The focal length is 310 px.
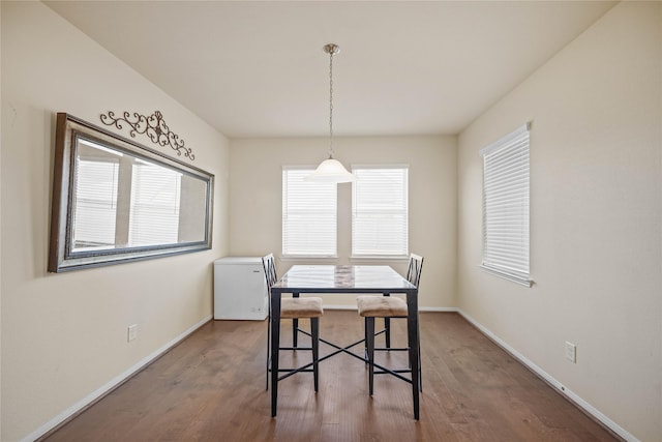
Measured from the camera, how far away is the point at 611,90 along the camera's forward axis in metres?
1.94

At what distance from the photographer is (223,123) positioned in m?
4.11

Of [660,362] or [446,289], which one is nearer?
[660,362]

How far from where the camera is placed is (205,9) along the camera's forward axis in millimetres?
1950

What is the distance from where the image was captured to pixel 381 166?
15.2 ft

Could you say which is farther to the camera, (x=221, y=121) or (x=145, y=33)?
(x=221, y=121)

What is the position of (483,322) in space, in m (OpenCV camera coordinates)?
(1.84, 1.22, 3.74)

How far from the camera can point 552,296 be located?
8.16 ft

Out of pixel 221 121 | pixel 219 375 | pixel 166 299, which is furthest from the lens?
pixel 221 121

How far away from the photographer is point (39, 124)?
187cm

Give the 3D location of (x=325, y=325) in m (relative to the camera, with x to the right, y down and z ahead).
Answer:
(-0.07, 1.32, 3.95)

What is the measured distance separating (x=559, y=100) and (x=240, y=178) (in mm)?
3977

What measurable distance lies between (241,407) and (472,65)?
127 inches

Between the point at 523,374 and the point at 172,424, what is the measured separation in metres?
2.77

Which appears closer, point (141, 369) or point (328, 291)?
point (328, 291)

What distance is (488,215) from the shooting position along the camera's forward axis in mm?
3643

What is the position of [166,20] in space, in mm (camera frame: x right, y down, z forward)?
(-1086, -1321, 2049)

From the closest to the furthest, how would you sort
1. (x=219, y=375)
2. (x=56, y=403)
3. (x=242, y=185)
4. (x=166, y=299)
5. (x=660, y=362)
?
1. (x=660, y=362)
2. (x=56, y=403)
3. (x=219, y=375)
4. (x=166, y=299)
5. (x=242, y=185)

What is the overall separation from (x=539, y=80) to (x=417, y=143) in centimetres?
204

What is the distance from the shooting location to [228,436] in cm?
190

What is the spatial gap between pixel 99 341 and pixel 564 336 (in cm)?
348

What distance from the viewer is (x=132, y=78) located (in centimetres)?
268

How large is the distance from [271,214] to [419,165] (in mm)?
2345
